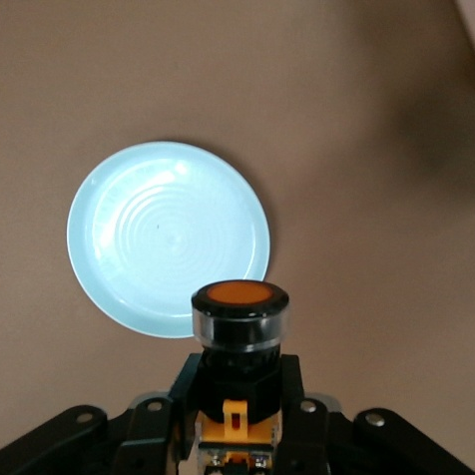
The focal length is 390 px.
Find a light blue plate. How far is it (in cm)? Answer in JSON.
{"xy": [166, 222], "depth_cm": 36.4}
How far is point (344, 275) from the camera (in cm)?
38.7
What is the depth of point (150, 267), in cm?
37.5
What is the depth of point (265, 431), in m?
0.133
